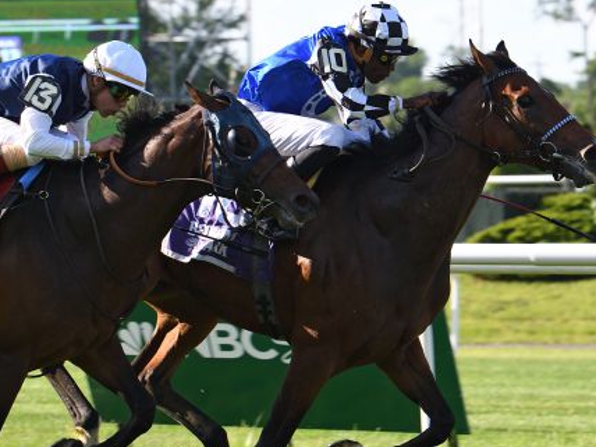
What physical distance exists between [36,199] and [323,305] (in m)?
1.20

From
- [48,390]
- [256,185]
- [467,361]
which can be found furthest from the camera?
[467,361]

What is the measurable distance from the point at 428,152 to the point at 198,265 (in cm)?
124

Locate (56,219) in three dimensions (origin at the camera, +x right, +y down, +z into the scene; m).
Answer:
(-0.94, -0.02, 12.97)

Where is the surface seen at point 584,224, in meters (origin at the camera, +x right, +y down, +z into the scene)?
(3.96, 0.02, 46.52)

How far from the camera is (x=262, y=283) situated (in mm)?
13616

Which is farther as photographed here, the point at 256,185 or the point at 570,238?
the point at 570,238

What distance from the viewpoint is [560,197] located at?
46.9 metres

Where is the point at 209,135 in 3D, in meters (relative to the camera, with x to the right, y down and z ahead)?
(-0.33, -0.33, 12.51)

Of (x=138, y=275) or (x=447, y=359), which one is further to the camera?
(x=447, y=359)

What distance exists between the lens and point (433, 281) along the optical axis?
13679 mm

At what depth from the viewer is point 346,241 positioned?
13292 mm

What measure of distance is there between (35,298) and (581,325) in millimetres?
29300

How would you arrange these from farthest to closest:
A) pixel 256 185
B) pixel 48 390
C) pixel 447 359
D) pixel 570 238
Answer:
pixel 570 238 → pixel 48 390 → pixel 447 359 → pixel 256 185

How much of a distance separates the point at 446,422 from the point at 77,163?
6.18 feet

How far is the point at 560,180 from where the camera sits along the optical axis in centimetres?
1341

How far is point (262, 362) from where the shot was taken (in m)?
17.0

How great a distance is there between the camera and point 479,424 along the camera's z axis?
21.0 m

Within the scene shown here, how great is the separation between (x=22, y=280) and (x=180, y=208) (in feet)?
2.17

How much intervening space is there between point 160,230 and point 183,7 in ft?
114

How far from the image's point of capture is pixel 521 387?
26.2 metres

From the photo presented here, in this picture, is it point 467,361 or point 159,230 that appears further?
point 467,361

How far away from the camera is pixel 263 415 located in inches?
672
